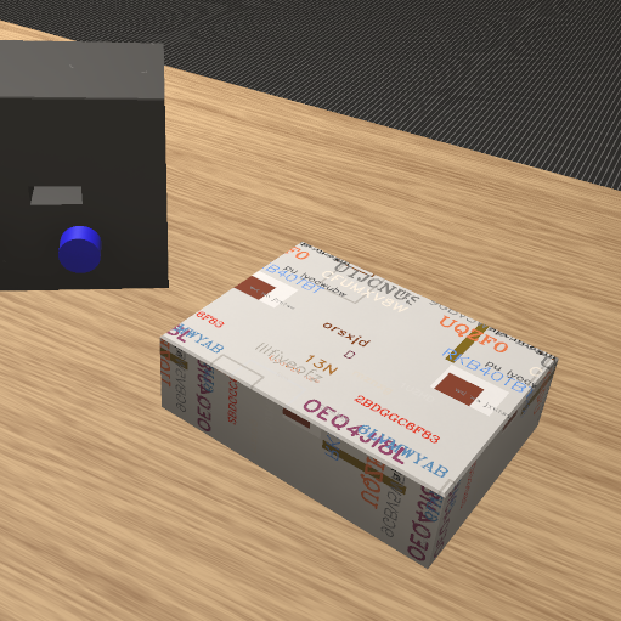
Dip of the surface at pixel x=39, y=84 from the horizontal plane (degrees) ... 0
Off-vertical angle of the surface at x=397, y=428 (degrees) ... 90
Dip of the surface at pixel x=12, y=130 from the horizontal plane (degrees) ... 90
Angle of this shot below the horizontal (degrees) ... 37
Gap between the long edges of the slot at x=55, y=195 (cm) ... 0.8
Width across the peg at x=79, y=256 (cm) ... 1.6
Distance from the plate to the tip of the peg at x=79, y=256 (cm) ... 1.0
